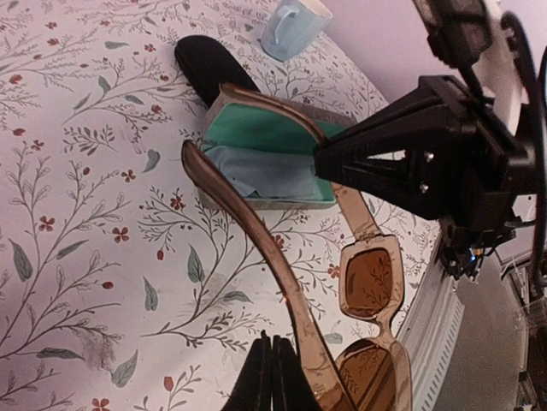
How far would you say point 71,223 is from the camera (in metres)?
0.190

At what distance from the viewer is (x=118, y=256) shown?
20.0 cm

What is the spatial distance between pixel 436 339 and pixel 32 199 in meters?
0.498

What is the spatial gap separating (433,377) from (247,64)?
0.520 metres

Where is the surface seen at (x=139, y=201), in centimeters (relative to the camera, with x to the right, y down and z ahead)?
(-11.0, 0.0, 22.9)

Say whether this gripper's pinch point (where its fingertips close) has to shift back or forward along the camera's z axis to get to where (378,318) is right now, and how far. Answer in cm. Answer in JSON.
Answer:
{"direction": "forward", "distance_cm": 5.9}

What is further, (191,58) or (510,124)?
(191,58)

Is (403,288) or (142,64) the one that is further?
(142,64)

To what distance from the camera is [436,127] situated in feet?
0.392

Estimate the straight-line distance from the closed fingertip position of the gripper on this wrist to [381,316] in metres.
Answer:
0.088

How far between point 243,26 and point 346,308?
1.584 feet

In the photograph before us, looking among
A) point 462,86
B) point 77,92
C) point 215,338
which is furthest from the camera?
point 77,92

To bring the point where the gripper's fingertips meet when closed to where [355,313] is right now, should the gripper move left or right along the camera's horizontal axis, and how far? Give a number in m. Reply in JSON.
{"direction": "right", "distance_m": 0.051}

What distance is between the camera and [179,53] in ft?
1.012

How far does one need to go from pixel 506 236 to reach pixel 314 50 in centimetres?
51.2

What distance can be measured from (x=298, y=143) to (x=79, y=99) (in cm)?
23.4

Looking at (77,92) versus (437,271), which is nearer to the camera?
(77,92)

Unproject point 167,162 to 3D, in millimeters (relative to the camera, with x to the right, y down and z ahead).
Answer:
(-96, -37, 260)

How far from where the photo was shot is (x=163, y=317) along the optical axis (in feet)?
0.649

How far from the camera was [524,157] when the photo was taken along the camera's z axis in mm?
93

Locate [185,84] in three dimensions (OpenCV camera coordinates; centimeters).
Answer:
(-10.2, -13.8, 31.6)

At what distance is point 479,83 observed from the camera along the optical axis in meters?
0.116

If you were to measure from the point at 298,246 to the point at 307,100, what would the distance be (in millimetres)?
246

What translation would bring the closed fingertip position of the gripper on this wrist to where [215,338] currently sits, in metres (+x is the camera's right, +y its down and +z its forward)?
(-0.044, 0.056, 0.116)

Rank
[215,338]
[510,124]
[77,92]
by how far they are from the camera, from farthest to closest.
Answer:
[77,92], [215,338], [510,124]

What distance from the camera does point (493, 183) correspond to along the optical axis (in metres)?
0.107

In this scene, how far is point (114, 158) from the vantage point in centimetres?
23.3
